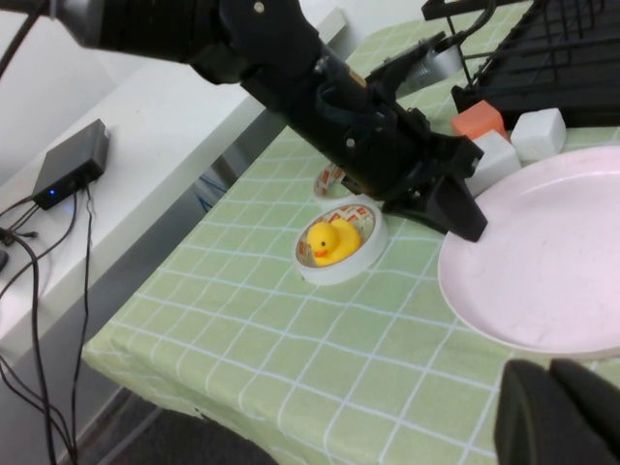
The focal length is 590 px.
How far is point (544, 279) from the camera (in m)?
0.405
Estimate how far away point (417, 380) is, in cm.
39.8
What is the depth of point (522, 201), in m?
0.463
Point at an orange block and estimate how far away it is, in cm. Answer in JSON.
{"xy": [480, 119], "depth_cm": 50.8}
